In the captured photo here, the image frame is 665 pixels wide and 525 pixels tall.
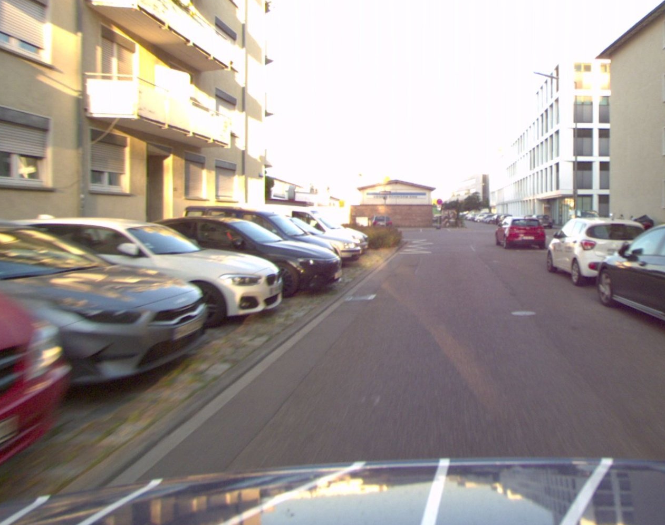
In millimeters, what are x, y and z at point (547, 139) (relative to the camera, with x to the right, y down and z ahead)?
(25385, -14288, 51548)

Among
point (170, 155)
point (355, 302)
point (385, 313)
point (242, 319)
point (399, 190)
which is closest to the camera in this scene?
point (242, 319)

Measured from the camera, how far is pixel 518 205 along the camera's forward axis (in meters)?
73.3

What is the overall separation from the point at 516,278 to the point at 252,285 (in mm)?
7504

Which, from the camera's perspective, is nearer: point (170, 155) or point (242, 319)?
point (242, 319)

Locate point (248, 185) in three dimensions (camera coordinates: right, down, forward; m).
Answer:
(-3.47, -3.57, 23.14)

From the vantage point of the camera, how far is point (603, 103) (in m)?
43.2

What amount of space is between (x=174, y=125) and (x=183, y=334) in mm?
11146

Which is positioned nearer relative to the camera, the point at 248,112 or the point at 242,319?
the point at 242,319

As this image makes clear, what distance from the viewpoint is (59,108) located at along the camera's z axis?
12.7 meters

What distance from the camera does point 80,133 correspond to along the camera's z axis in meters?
13.4

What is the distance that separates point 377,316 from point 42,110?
919 cm

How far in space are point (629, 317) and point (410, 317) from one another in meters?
3.37

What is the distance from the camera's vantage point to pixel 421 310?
8451mm

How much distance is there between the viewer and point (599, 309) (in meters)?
7.93

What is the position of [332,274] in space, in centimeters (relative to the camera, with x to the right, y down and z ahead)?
(12, 21, 965)

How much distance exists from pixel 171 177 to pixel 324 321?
10.9 metres

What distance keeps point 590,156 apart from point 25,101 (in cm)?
4608

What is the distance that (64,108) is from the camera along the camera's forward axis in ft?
42.1

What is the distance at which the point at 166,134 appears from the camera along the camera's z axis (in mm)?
15211

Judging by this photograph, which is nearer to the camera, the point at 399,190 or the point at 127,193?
the point at 127,193

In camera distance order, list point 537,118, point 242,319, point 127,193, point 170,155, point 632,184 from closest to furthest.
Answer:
point 242,319
point 127,193
point 170,155
point 632,184
point 537,118

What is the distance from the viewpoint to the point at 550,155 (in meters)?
49.3
